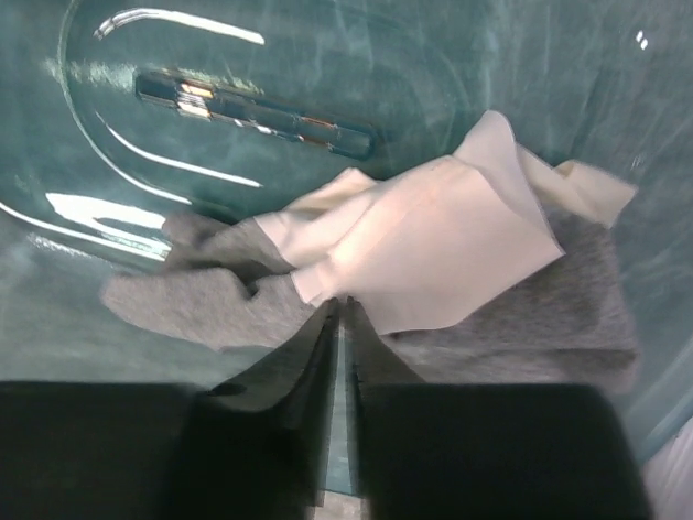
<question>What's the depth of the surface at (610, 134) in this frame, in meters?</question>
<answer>Approximately 0.191 meters.</answer>
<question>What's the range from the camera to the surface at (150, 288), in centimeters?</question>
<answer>Approximately 18.0 centimeters.</answer>
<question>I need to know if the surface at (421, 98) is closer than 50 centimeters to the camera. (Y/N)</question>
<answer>Y.</answer>
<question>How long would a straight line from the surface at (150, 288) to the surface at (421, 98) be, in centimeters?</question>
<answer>Approximately 14.2 centimeters.</answer>
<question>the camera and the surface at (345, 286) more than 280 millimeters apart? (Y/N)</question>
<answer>N.</answer>
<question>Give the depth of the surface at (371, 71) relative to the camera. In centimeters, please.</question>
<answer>Approximately 18.9 centimeters.</answer>
